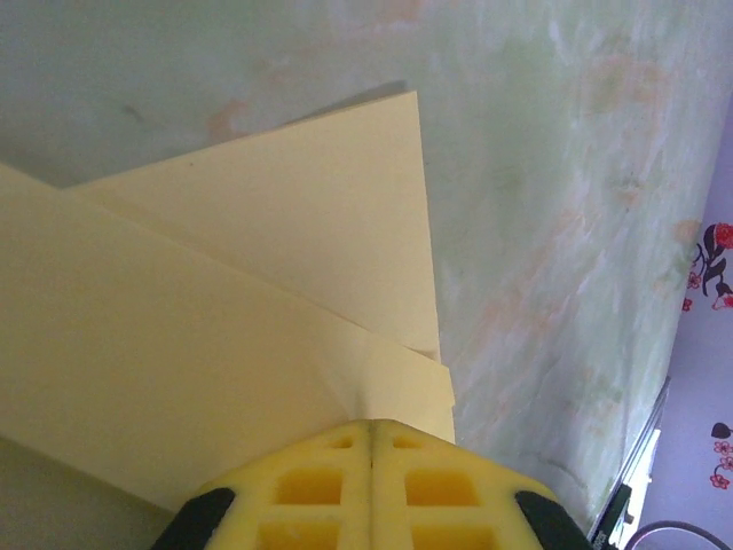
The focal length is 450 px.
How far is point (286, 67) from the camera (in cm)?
6.4
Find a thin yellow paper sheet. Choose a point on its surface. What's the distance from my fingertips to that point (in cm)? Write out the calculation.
Where the fingertips would meet: at (371, 415), depth ≈ 9.5 cm
Thin yellow paper sheet: at (162, 367), depth ≈ 6.0 cm
Ahead = object depth − fingertip depth = 6.0 − 9.5 = -3.5 cm
Right of the fingertips ≈ -2.9 cm
Down from the fingertips ≈ -1.7 cm
Distance = √(ahead² + right² + down²) = √((-3.5)² + (-2.9)² + (-1.7)²) = 4.9 cm
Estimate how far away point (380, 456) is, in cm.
7.4
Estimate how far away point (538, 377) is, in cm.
17.7
